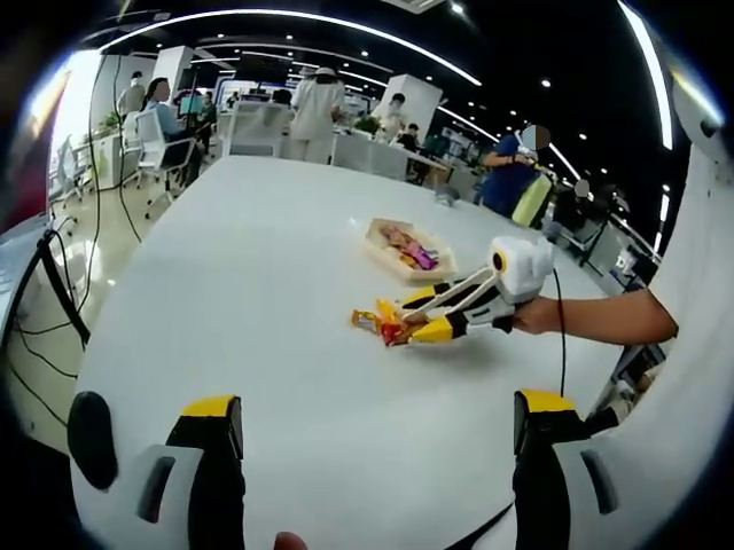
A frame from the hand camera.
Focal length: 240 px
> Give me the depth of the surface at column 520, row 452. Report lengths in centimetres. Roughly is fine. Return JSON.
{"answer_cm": 7}
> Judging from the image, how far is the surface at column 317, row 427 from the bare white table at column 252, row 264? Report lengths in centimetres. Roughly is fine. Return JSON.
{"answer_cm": 26}
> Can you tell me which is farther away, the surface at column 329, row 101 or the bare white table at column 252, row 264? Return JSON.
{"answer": "surface at column 329, row 101"}
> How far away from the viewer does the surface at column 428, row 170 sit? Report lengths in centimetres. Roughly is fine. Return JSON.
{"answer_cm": 390}
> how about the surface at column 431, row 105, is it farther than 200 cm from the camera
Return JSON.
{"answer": true}
